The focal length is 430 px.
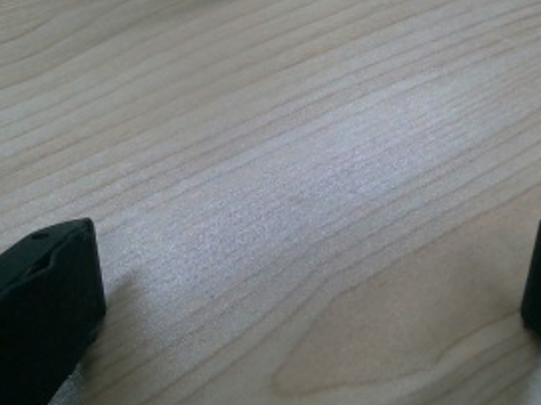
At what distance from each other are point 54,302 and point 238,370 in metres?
0.04

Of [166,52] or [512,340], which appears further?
[166,52]

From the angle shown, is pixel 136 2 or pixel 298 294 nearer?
pixel 298 294

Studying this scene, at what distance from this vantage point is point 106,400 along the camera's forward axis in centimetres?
8.8

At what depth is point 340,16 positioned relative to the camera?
139 millimetres

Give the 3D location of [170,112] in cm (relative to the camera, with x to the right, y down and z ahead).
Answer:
(-2.8, -2.5, 12.1)

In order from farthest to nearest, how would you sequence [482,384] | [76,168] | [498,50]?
[498,50]
[76,168]
[482,384]

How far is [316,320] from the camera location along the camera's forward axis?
96 millimetres

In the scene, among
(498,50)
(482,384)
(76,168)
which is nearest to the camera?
(482,384)

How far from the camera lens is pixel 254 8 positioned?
140mm

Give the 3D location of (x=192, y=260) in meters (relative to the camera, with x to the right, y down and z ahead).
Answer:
(-0.018, 0.014, 0.102)

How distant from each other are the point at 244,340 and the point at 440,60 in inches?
3.92

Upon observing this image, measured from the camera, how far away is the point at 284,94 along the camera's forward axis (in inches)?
4.89

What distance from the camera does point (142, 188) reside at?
0.11 metres

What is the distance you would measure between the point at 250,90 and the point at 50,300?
0.261 feet

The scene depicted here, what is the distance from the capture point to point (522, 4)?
0.468 feet

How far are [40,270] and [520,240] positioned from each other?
104 mm

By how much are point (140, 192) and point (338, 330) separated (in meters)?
0.06

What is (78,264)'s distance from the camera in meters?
0.08

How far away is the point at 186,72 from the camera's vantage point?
0.13 metres

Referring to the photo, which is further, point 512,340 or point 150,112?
point 150,112

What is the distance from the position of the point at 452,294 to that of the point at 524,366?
2.0 centimetres

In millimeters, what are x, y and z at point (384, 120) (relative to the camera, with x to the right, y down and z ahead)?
(32, -23, 121)
